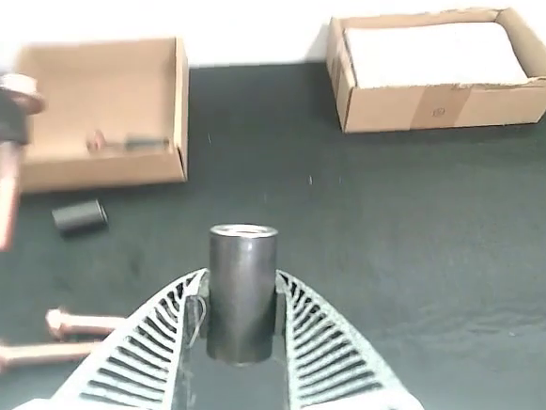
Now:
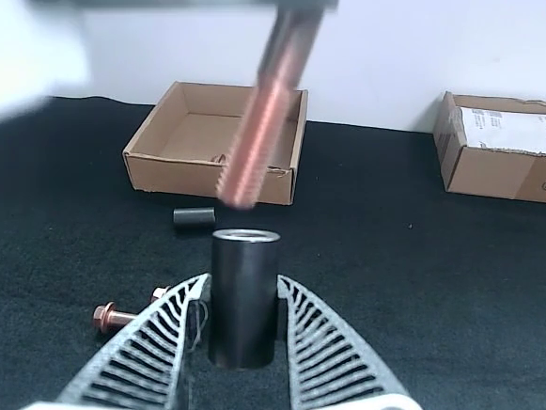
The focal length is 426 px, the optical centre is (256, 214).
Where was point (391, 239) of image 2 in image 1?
[292, 198]
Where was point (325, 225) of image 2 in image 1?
[225, 194]
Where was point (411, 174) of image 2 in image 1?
[306, 116]
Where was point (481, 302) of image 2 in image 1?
[381, 253]
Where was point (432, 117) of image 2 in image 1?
[323, 43]
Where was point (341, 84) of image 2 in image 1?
[219, 22]
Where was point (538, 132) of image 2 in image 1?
[425, 53]
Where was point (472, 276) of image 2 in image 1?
[371, 226]
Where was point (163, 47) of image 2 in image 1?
out of view
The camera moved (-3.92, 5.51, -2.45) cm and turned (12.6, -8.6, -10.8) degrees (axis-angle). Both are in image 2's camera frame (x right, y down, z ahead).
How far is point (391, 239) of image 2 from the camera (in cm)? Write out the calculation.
Match in image 1: (292, 198)
Lens distortion: small
With the camera's turn undone = (292, 198) rotated by (-12.6, 8.6, 10.8) degrees = (352, 307)
Parallax in y = 307 - 239 = 68 px
Pixels from centre = 307 - 214 = 93 px
Depth = (focal length × move down - pixels from centre × move ahead) / parallax = (426 × 5.51 - 93 × (-2.45)) / 68 = (2347.26 - (-227.85)) / 68 = 2575.11 / 68 = 37.9 cm
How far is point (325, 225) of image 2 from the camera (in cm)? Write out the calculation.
Match in image 1: (225, 194)
Lens distortion: small
With the camera's turn undone = (225, 194) rotated by (-12.6, 8.6, 10.8) degrees = (284, 289)
Parallax in y = 289 - 225 = 64 px
Pixels from centre = 289 - 214 = 75 px
Depth = (focal length × move down - pixels from centre × move ahead) / parallax = (426 × 5.51 - 75 × (-2.45)) / 64 = (2347.26 - (-183.75)) / 64 = 2531.01 / 64 = 39.5 cm
